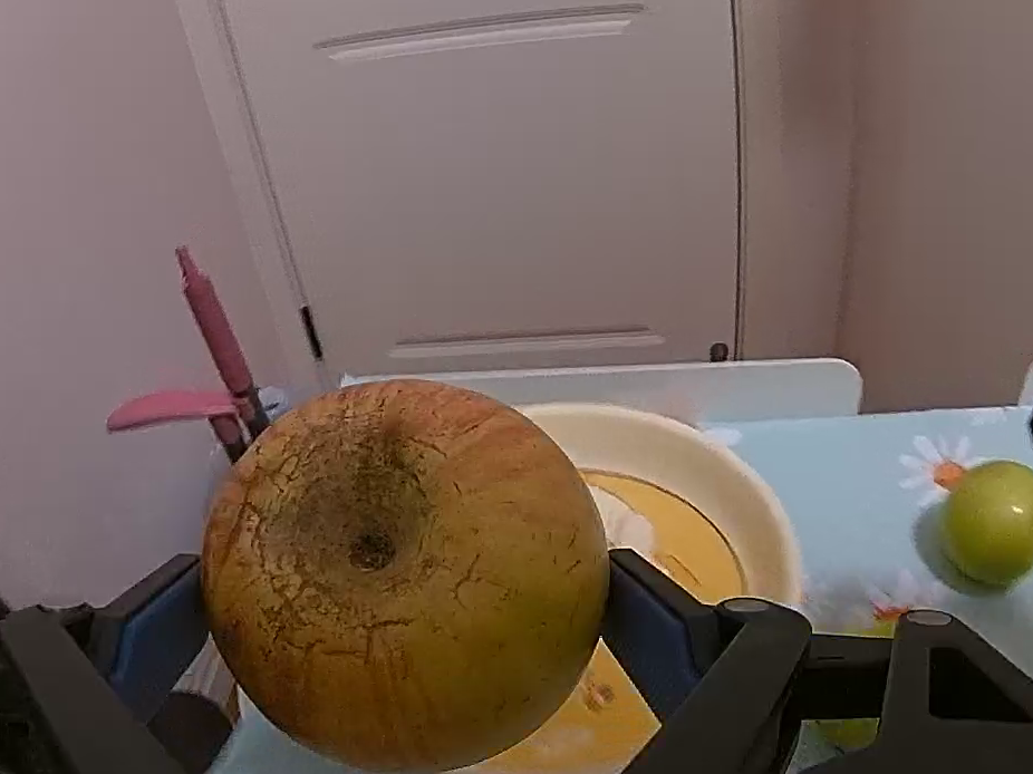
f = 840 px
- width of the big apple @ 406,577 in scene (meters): 0.065
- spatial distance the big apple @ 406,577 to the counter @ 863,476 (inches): 13.1
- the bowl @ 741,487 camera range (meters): 0.339
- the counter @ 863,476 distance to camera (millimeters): 364
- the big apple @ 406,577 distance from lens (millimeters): 119
